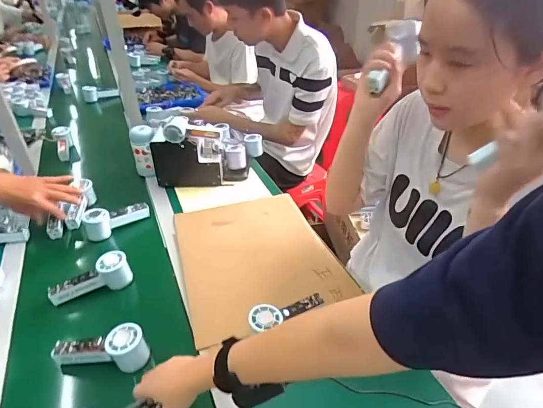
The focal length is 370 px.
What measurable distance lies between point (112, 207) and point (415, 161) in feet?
2.48

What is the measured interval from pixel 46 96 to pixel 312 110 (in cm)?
112.0

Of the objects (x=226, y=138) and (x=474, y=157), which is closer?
(x=474, y=157)

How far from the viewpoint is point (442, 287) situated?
27.2 cm

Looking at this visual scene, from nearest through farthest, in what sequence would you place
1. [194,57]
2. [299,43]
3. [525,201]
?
1. [525,201]
2. [299,43]
3. [194,57]

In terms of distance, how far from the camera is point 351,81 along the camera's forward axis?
2.31 meters

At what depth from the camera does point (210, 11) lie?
5.323ft

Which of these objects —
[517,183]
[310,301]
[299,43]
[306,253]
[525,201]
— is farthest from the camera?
[299,43]

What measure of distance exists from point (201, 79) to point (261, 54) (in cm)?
51.4

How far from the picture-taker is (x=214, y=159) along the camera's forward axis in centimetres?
103.9

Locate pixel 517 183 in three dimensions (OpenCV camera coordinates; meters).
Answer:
(0.299, -0.025, 0.454)

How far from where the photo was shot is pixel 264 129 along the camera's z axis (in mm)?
1344

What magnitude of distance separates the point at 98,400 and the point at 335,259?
50.9cm

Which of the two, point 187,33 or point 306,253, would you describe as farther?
point 187,33

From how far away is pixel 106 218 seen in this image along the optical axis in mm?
862

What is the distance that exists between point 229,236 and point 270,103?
776 mm

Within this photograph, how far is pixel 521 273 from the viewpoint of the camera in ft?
0.70

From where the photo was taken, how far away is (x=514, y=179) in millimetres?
451

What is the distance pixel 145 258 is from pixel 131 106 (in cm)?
55.1

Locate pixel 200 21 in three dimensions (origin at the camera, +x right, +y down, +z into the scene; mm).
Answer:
(-316, -814, 1670)

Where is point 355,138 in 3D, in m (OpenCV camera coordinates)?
(0.163, -0.126, 0.720)

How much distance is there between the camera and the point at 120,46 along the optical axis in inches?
42.18

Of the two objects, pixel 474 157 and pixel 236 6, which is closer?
pixel 474 157
